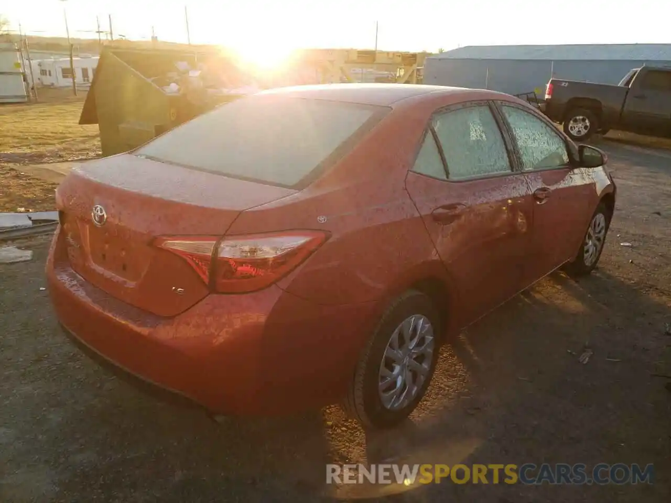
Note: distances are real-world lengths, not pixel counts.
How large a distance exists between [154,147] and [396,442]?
6.74 feet

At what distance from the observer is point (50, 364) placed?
3291 mm

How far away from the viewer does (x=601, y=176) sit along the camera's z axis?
4.66m

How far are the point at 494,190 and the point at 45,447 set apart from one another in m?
2.65

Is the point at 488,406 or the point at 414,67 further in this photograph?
the point at 414,67

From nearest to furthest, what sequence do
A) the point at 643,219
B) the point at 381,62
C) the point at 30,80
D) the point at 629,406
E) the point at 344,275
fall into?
the point at 344,275, the point at 629,406, the point at 643,219, the point at 381,62, the point at 30,80

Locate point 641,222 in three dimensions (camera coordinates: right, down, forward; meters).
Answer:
(3.91, -0.37, 7.04)

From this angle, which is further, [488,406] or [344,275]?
[488,406]

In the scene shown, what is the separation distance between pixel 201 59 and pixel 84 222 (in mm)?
9283

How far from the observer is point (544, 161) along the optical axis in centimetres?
381

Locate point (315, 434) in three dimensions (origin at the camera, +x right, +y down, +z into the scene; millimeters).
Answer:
(-99, 922, 2779)

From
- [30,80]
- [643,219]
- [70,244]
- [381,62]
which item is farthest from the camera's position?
[30,80]

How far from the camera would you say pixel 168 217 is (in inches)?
83.6

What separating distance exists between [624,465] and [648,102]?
14.0 m

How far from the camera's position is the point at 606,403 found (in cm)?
318

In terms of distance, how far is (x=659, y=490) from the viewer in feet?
8.38

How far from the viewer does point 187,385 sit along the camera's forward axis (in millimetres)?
2156

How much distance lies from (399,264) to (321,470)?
1.02 meters

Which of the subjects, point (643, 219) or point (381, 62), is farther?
point (381, 62)

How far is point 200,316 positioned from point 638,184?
9562mm

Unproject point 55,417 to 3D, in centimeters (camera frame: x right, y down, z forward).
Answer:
(-143, 85, 282)

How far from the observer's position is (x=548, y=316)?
426 cm

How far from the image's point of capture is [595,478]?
8.54 ft
